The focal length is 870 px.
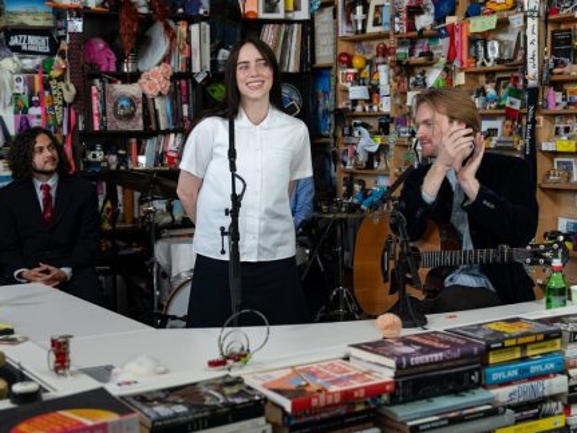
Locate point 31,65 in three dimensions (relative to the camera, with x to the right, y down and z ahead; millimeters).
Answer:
(-1766, -1041, 6082)

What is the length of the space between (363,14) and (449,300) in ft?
14.2

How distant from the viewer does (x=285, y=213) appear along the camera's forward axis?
316 cm

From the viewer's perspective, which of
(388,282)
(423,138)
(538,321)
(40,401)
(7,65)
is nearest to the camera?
(40,401)

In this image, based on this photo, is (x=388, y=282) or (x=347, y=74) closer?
(x=388, y=282)

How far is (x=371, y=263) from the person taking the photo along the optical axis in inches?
219

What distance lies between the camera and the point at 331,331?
2430 millimetres

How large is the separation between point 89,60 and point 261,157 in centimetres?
354

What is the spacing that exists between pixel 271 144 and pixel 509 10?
3058 mm

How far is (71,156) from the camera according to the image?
6.21 m

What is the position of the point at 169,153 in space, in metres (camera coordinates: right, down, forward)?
(-0.88, -0.47, 6.50)

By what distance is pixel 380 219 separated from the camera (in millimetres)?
5513

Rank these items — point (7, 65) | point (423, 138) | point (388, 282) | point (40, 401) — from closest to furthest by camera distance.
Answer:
point (40, 401) → point (423, 138) → point (388, 282) → point (7, 65)

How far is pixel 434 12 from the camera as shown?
614cm

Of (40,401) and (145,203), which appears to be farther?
(145,203)

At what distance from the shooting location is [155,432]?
1.51 m

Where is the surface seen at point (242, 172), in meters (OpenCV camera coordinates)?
(-0.16, -0.16, 3.10)

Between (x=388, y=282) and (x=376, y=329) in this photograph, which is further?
(x=388, y=282)

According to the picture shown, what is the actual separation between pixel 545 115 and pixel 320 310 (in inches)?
76.5

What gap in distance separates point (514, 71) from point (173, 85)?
2.51m

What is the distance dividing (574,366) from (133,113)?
478 cm

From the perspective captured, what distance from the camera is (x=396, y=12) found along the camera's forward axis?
6477mm

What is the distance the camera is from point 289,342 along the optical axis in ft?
7.58
